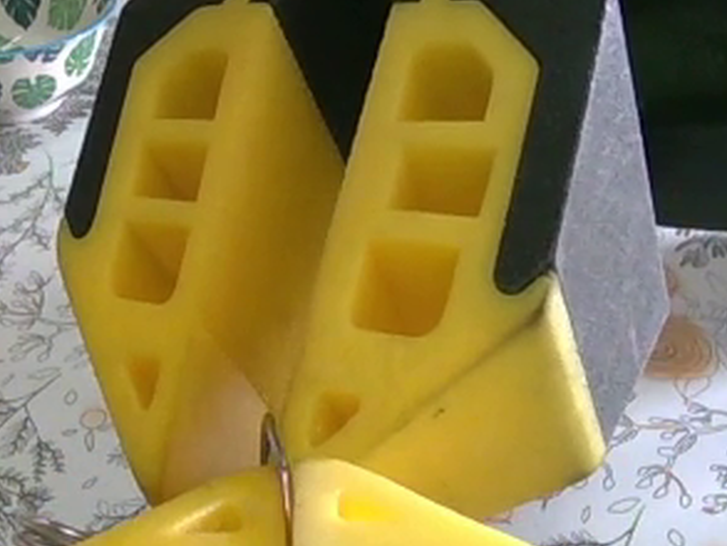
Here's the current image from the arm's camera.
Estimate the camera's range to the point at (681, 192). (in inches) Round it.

Somewhere near 6 in.

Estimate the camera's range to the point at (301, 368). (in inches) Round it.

Somewhere near 4 in.

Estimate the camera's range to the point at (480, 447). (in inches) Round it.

Somewhere near 4 in.

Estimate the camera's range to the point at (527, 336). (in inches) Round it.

Somewhere near 4 in.

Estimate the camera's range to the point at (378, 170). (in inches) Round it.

Somewhere near 4 in.

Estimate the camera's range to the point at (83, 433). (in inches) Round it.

Somewhere near 13 in.

